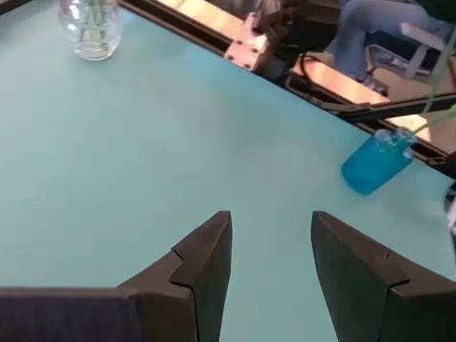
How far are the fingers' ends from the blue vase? About 0.363 meters
